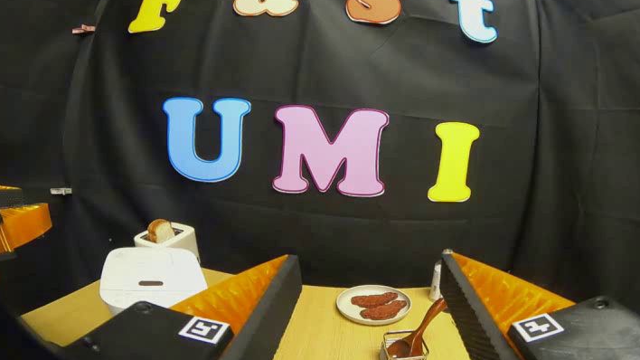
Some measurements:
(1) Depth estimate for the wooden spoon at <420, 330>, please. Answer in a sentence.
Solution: The wooden spoon at <420, 330> sits about 45.4 cm away.
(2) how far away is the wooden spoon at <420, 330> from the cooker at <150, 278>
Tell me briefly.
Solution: Approximately 54.4 cm.
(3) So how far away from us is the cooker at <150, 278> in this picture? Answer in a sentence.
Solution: It's roughly 50.9 cm from the lens.
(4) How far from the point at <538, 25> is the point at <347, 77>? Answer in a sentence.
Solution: They're about 91.2 cm apart.
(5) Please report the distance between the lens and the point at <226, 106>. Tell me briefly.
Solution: Around 90.9 cm.
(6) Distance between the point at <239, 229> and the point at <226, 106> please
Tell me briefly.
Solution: Around 46.9 cm.
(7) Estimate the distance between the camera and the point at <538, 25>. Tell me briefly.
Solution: Roughly 80.8 cm.
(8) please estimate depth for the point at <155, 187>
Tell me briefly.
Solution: 94.8 cm or so.
